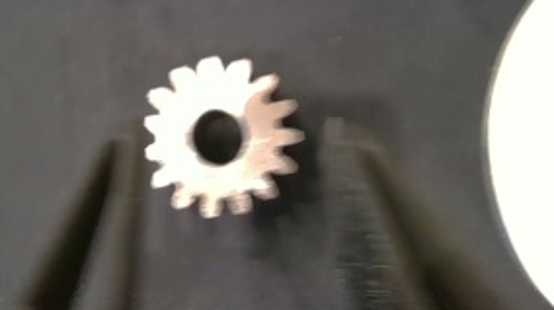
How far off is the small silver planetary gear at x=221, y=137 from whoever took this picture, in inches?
Looks like 7.0 inches.
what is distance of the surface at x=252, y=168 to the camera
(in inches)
Roughly 6.6 inches.
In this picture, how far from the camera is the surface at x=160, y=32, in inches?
About 7.4 inches.
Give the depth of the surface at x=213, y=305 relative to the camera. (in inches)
The surface at x=213, y=305 sits about 7.5 inches away.
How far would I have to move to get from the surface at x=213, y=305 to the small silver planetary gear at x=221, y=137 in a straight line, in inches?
Estimated: 2.1 inches.
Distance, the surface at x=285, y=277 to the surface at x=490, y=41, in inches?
I'd say 3.6 inches.
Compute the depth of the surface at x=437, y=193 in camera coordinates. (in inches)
7.6 inches, roughly.
